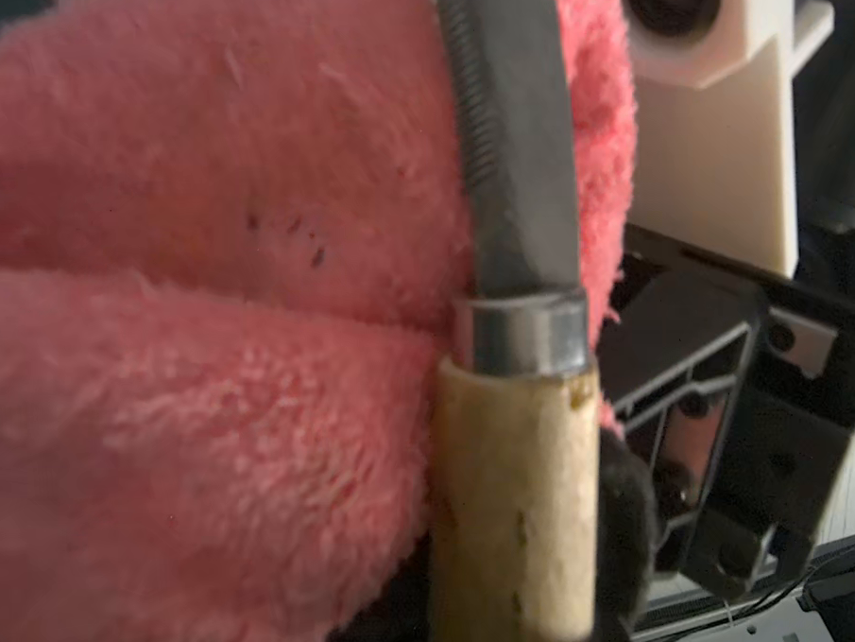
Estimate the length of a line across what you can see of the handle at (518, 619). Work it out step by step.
True size ≈ 1.7 cm
Edges: (431, 617), (592, 621)
Size in pixels = √((592 - 431)² + (621 - 617)²) = 161 px
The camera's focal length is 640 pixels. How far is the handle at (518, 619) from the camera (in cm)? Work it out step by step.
Depth = focal length · true size / size in pixels = 640 · 1.7 / 161 = 6.8 cm
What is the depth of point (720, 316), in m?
0.12
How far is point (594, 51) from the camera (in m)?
0.07
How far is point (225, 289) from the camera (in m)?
0.07
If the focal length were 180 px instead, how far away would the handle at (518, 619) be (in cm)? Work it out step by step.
Depth = focal length · true size / size in pixels = 180 · 1.7 / 161 = 1.9 cm
